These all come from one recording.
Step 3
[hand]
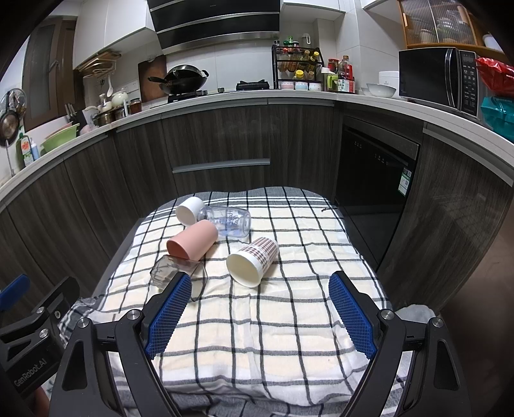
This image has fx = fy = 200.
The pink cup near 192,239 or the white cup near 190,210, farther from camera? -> The white cup.
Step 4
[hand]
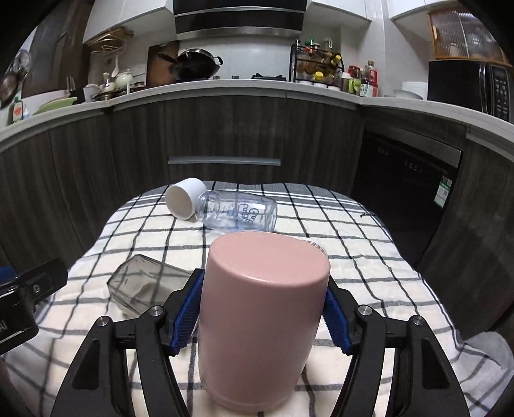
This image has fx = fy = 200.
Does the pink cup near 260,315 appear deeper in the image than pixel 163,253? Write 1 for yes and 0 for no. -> 0
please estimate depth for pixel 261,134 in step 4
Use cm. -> About 89.0cm.
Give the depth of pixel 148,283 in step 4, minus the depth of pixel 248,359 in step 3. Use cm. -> -7.5cm.
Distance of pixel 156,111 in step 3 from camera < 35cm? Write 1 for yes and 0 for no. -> 0
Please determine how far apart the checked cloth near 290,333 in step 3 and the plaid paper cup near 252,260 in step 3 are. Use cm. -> About 13.6cm.
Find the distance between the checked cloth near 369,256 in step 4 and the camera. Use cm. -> About 28.9cm.
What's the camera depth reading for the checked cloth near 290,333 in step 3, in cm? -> About 27.3cm.
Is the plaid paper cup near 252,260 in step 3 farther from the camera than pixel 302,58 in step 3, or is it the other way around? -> Pixel 302,58 in step 3.
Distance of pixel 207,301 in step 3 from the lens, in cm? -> About 33.1cm.
